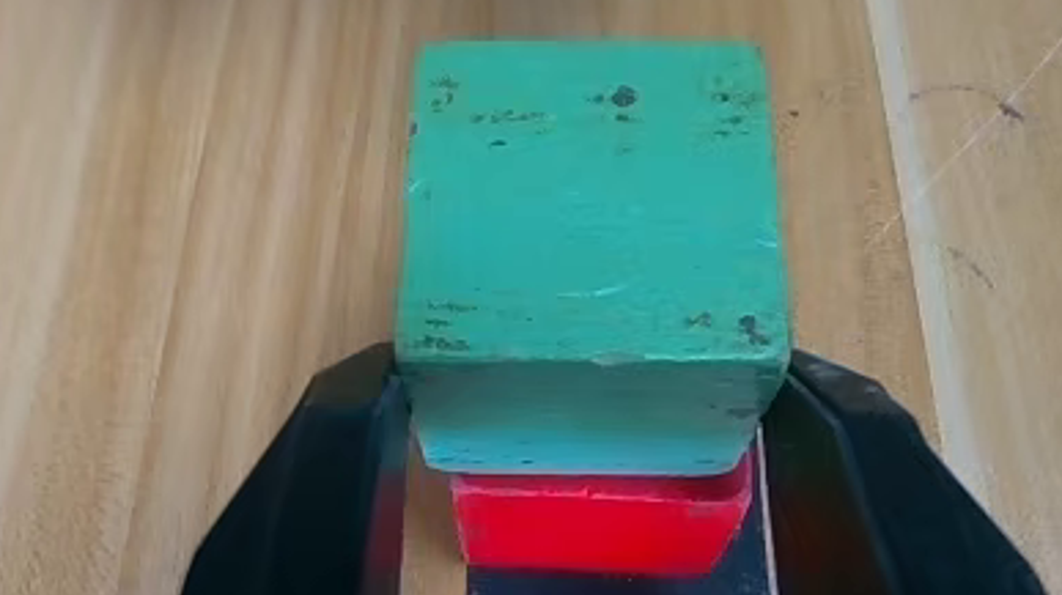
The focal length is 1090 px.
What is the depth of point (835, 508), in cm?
9.6
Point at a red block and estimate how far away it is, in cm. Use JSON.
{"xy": [602, 522], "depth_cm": 15.0}
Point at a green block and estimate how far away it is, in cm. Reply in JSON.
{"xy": [585, 253], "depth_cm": 10.7}
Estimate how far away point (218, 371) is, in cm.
19.4
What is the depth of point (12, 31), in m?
0.234
